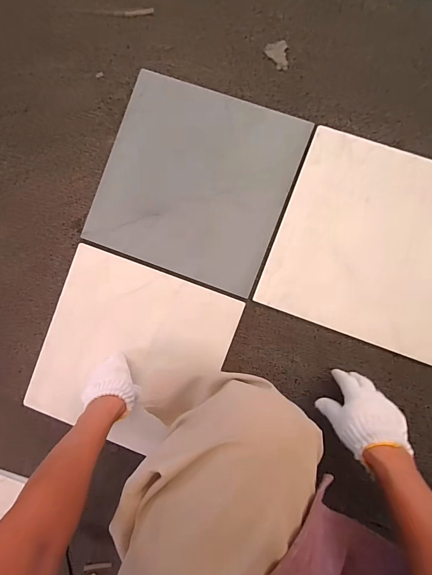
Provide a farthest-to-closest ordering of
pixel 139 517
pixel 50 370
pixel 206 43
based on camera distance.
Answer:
pixel 206 43 > pixel 50 370 > pixel 139 517

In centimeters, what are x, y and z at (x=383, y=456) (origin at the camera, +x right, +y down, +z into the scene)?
(18.4, 19.2, 38.7)

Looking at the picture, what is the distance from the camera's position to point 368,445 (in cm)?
40.5

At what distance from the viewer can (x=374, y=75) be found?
0.618 metres

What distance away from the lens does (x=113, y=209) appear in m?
0.571

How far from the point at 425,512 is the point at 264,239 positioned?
408 millimetres

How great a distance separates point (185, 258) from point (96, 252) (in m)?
0.152

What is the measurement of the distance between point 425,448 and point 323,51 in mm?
674

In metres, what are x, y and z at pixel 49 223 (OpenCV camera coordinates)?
(-0.295, -0.109, 0.581)

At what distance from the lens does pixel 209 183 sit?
59.2cm

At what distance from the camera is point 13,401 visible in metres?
0.560

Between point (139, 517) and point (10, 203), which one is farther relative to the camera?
point (10, 203)

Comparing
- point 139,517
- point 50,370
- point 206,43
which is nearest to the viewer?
point 139,517

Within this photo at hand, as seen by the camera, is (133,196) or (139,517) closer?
(139,517)

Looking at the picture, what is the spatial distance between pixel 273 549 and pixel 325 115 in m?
0.616

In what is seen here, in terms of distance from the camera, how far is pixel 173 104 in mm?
583

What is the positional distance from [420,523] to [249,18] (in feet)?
2.436

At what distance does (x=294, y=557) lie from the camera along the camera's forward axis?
247 millimetres

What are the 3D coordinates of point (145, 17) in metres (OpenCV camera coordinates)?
(-0.129, -0.462, 0.621)

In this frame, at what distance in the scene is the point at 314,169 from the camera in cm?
59.3

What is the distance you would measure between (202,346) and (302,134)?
1.257 ft

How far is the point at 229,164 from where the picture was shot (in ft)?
1.935
